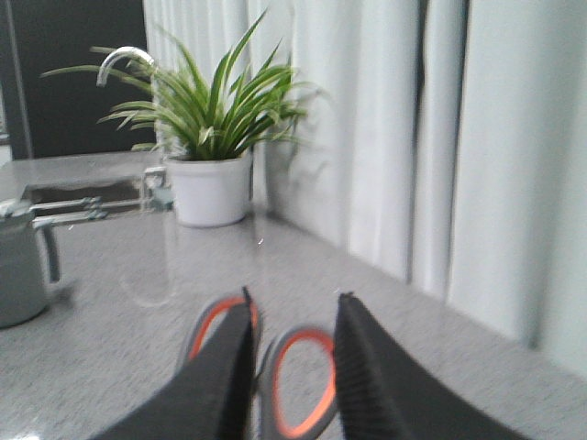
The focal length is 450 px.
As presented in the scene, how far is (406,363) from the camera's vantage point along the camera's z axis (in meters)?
0.082

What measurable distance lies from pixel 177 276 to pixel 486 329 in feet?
1.374

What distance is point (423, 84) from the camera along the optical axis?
23.34 inches

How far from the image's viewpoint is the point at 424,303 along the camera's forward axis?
1.854ft

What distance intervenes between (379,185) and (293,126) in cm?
27.5

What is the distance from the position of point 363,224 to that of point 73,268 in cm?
46.0

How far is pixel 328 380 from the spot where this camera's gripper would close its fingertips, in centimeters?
31.2

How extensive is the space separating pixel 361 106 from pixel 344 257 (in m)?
0.243

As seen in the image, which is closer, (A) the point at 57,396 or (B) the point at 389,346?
(B) the point at 389,346

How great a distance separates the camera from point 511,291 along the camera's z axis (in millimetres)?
487

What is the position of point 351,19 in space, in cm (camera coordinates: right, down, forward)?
(8.5, -29.8, 70.6)

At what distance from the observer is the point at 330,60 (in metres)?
0.738

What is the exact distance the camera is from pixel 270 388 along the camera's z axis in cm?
18.8

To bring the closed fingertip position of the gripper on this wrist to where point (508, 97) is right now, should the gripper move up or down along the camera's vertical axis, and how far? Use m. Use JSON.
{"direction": "up", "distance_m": 0.147}

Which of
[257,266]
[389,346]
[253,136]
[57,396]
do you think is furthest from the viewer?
[253,136]

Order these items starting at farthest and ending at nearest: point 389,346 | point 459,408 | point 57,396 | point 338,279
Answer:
1. point 338,279
2. point 57,396
3. point 389,346
4. point 459,408

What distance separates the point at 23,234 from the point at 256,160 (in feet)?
1.910

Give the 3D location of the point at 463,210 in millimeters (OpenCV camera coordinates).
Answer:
(194, 0, 524)

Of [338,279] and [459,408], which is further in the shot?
[338,279]

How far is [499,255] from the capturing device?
1.612 feet

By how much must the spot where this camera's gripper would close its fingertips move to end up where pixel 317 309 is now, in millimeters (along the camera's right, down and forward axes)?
(25, 89, 432)

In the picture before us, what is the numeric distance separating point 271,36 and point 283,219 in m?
0.375

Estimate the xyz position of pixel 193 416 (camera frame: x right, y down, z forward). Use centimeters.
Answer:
(-1.5, 3.0, 6.7)

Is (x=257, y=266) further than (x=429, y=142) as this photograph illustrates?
Yes

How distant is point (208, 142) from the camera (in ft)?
2.854

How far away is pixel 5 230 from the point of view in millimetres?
496

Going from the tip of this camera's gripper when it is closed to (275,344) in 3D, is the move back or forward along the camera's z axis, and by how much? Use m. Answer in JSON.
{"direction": "forward", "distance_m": 0.083}
